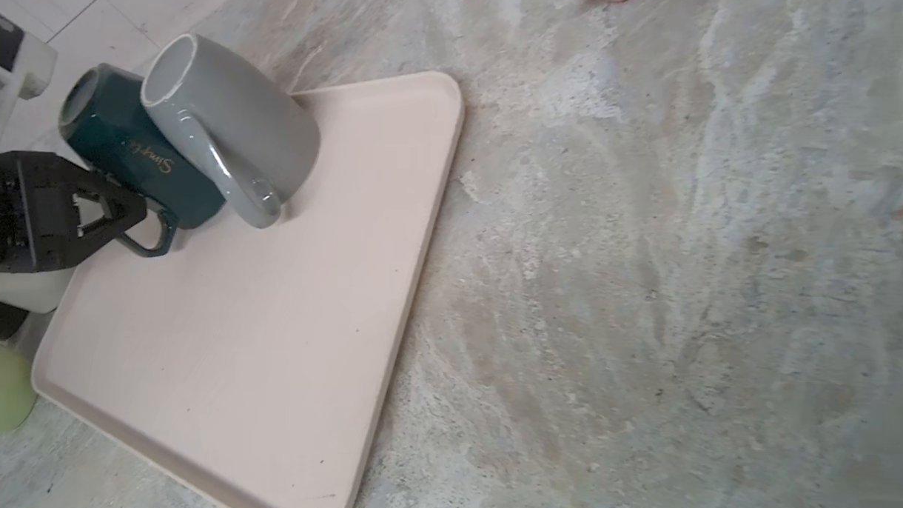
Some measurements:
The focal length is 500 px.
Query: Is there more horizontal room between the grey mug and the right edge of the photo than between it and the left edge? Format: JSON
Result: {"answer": "yes"}
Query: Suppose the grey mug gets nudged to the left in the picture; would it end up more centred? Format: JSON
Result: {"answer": "no"}
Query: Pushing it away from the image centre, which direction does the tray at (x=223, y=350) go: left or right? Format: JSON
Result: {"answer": "left"}
